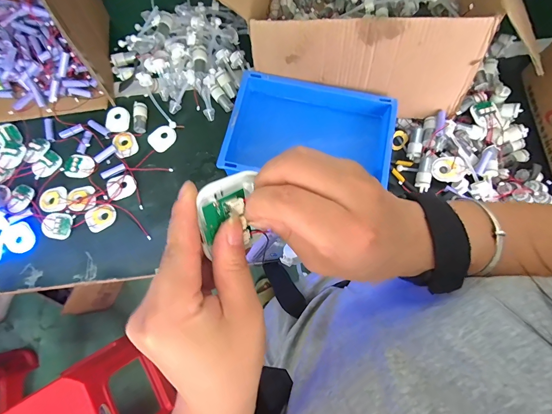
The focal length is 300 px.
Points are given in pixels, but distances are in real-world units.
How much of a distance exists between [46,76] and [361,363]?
80.5cm

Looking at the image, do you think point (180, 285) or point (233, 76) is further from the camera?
point (233, 76)

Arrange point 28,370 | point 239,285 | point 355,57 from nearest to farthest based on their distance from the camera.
point 239,285 → point 355,57 → point 28,370

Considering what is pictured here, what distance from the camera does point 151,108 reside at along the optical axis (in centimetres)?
66.7

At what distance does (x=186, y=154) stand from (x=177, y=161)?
2.3 centimetres

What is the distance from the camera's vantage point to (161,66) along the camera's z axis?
26.08 inches

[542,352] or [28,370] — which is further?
[28,370]

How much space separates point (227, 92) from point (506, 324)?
2.108 feet

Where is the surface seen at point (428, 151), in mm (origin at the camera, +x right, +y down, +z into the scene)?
(310, -112, 616)

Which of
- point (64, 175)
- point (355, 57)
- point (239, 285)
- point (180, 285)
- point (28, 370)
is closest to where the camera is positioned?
point (180, 285)

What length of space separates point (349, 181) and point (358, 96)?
520 millimetres

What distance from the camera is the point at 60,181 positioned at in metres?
0.619

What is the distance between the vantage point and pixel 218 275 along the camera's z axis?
0.156 metres

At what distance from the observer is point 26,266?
1.853 feet

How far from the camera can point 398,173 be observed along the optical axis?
63.0 centimetres

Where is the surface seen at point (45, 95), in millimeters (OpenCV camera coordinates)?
(-509, -244, 653)

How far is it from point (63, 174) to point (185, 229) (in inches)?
24.93

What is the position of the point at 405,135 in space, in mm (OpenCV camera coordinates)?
(276, -151, 644)

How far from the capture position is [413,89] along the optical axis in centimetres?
60.7

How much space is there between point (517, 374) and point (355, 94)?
55.3 centimetres

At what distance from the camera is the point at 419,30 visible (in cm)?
52.1

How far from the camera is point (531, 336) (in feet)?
0.497
